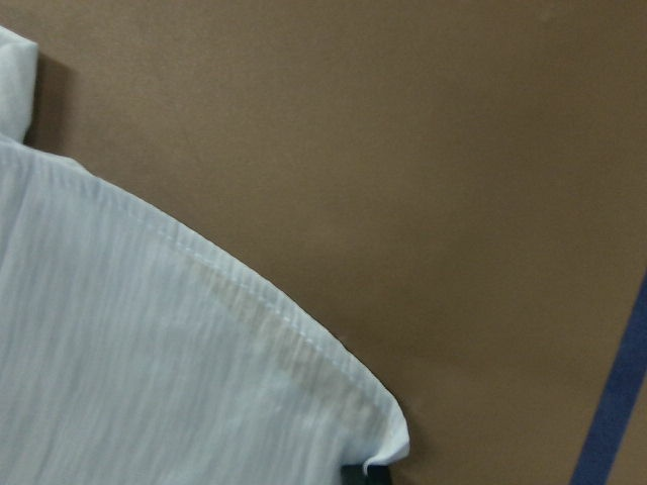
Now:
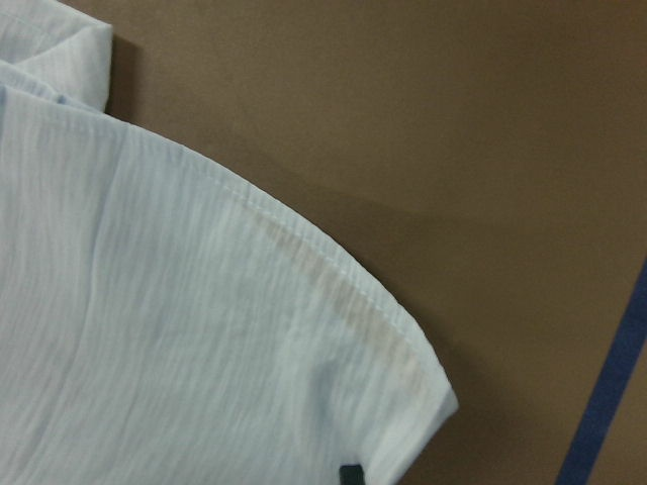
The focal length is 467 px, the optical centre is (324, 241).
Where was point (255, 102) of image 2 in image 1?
[195, 130]
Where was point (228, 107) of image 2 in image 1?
[165, 135]
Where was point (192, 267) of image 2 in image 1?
[109, 316]
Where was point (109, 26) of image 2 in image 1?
[34, 44]
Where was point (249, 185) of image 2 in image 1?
[177, 224]
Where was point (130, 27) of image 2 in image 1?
[64, 45]
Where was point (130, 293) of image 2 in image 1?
[35, 345]
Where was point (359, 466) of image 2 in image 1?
out of view
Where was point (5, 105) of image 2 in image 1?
out of view
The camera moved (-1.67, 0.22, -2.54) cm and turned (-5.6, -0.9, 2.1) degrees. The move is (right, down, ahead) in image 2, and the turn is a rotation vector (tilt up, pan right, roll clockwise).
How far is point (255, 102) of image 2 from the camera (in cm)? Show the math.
Match in image 1: (195, 130)
Lens distortion: small
With the camera's turn undone = (195, 130) rotated by (5.6, 0.9, -2.1) degrees = (194, 86)
Parallax in x = 194 − 255 = -61 px
Pixels from centre = 194 − 324 = -130 px
Depth = (focal length × move right − pixels from centre × move ahead) ÷ parallax = (467 × (-1.67) − (-130) × (-2.54)) ÷ (-61) = (-779.89 − 330.2) ÷ (-61) = -1110.09 ÷ (-61) = 18.2 cm
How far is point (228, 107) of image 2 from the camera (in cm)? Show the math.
Match in image 1: (165, 135)
Lens distortion: small
With the camera's turn undone = (165, 135) rotated by (5.6, 0.9, -2.1) degrees = (164, 92)
Parallax in x = 164 − 228 = -64 px
Pixels from centre = 164 − 324 = -160 px
Depth = (focal length × move right − pixels from centre × move ahead) ÷ parallax = (467 × (-1.67) − (-160) × (-2.54)) ÷ (-64) = (-779.89 − 406.4) ÷ (-64) = -1186.29 ÷ (-64) = 18.5 cm
